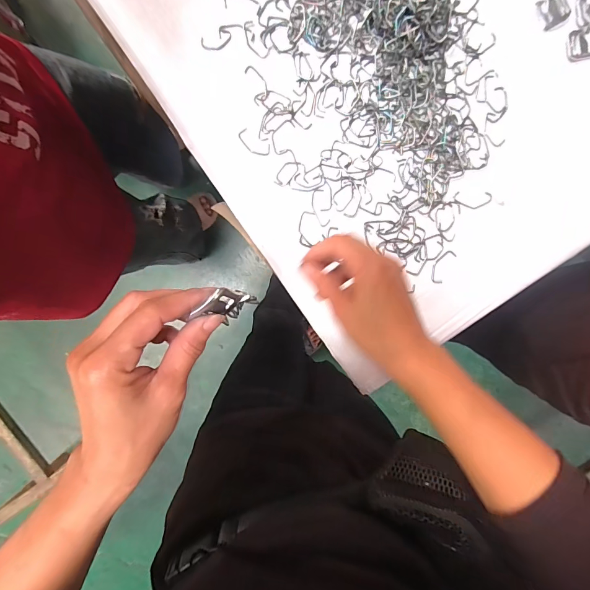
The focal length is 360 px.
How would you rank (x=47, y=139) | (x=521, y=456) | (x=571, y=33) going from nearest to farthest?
1. (x=521, y=456)
2. (x=47, y=139)
3. (x=571, y=33)

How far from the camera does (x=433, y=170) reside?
39.7cm

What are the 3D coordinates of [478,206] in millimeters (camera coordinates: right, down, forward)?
(210, -101, 406)

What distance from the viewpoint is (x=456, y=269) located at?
411 millimetres

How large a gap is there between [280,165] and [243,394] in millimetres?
292

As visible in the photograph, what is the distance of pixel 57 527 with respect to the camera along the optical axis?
213mm

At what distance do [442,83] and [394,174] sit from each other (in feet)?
0.354

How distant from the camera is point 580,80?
39.6 centimetres

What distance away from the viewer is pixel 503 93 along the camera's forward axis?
0.394 m

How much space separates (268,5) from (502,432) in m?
0.449

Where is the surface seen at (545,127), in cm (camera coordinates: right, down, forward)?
(28.3, -18.9, 40.3)

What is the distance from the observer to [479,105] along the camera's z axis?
39.5cm

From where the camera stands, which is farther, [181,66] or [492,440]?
[181,66]

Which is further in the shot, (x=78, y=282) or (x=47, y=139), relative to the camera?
(x=78, y=282)

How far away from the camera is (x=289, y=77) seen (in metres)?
0.381

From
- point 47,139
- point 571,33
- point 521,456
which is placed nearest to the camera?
point 521,456

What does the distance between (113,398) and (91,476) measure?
5.7cm

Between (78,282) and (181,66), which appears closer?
(181,66)

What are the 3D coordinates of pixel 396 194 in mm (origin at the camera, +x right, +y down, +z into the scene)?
(114, -113, 400)

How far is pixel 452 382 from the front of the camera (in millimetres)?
250

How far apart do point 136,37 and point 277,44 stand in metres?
0.144

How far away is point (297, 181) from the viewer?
1.288 ft

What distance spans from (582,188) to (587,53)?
0.476 feet
